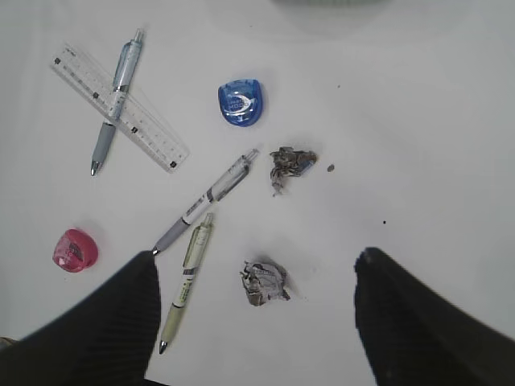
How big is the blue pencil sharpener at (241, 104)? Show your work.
Real size ≈ 4.0 cm
Edges: (238, 80), (244, 126)
Apparent size = √((244 - 238)² + (126 - 80)²) = 46 px
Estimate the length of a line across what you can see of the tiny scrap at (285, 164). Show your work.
Real size ≈ 2.9 cm
Edges: (274, 151), (296, 176)
Apparent size = √((296 - 274)² + (176 - 151)²) = 33 px
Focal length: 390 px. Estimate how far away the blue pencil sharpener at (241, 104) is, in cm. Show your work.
Distance from the camera = focal length · real size / apparent size = 390 · 4.0 / 46 = 33.9 cm
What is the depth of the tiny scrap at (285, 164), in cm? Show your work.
Distance from the camera = focal length · real size / apparent size = 390 · 2.9 / 33 = 34.3 cm
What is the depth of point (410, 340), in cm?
8.3
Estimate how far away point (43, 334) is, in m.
0.076
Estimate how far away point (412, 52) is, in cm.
32.1
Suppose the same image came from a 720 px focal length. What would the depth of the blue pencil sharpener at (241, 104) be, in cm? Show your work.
Distance from the camera = focal length · real size / apparent size = 720 · 4.0 / 46 = 62.6 cm
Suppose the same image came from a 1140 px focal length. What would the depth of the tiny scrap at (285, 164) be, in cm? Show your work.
Distance from the camera = focal length · real size / apparent size = 1140 · 2.9 / 33 = 100.2 cm
